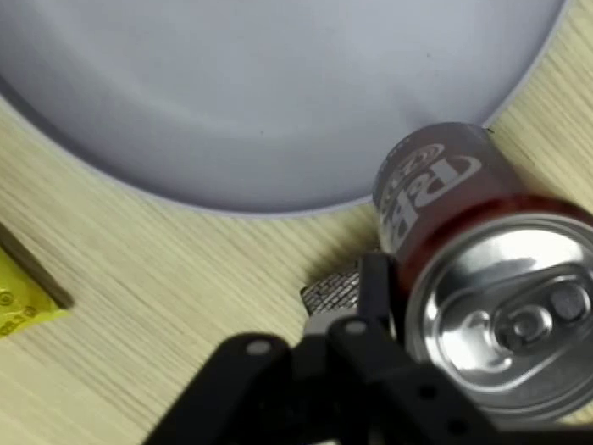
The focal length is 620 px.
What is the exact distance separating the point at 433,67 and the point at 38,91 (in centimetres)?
16.7

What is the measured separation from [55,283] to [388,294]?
237 mm

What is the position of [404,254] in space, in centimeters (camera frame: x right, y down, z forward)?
(2.7, 0.8, 15.1)

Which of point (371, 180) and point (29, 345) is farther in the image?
point (29, 345)

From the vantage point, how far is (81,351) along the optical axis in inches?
13.68

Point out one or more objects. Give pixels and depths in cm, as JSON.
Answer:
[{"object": "plate", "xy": [245, 48], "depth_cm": 26.9}]

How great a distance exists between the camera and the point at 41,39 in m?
0.28

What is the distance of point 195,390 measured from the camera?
0.355 feet

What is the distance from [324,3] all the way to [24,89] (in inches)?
5.14

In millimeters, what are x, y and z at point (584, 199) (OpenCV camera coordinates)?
(134, -11, 274)

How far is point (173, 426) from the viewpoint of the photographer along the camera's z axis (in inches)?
3.92

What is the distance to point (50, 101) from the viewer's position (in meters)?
0.28

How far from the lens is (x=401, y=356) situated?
0.364 ft

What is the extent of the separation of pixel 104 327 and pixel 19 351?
0.05 meters

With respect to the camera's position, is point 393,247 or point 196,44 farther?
point 196,44

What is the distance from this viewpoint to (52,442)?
37.4 cm

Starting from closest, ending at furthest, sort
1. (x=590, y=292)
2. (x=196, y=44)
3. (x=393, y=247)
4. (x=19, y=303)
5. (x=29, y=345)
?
1. (x=590, y=292)
2. (x=393, y=247)
3. (x=196, y=44)
4. (x=19, y=303)
5. (x=29, y=345)

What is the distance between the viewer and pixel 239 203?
0.935 feet
